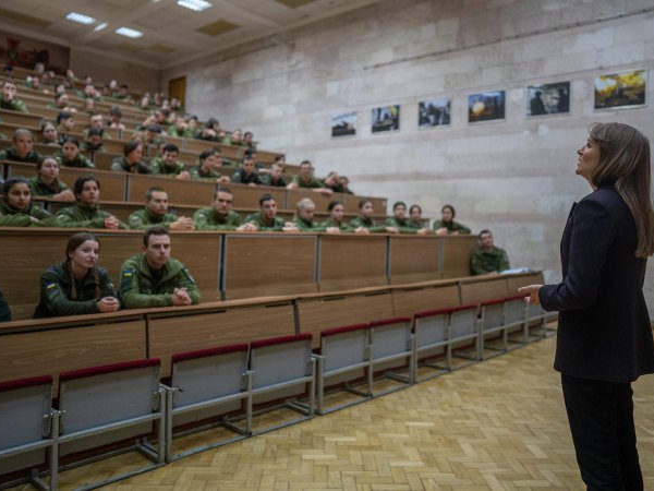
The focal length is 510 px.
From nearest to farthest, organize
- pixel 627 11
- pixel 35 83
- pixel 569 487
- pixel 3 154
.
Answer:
pixel 569 487 → pixel 3 154 → pixel 627 11 → pixel 35 83

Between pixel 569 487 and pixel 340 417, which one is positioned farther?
pixel 340 417

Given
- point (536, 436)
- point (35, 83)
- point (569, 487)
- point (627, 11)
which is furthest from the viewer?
point (35, 83)

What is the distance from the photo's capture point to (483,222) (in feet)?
23.6

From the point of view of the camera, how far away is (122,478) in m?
2.21

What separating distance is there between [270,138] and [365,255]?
21.5 ft

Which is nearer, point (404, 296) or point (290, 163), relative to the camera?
point (404, 296)

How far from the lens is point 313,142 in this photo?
9612 millimetres

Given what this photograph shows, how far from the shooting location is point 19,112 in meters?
6.71

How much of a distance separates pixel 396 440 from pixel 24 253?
2281 mm

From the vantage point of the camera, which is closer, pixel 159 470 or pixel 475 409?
pixel 159 470

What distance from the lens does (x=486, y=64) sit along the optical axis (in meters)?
7.18

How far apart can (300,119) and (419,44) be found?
282cm

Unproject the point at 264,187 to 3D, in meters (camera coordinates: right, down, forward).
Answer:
(-0.73, -0.69, 6.05)

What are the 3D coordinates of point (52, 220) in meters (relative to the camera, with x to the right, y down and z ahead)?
(-1.89, -0.17, 3.61)

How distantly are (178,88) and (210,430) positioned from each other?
1199cm

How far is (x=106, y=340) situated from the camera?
2393mm

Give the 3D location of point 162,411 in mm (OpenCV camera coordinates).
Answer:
(-745, 757, 2359)

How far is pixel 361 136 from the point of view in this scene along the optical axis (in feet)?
28.9

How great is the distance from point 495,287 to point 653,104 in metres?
3.11

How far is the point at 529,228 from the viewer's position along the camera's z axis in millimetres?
6750

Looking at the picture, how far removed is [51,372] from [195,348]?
26.7 inches

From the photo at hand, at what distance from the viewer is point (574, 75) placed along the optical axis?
6.36 m
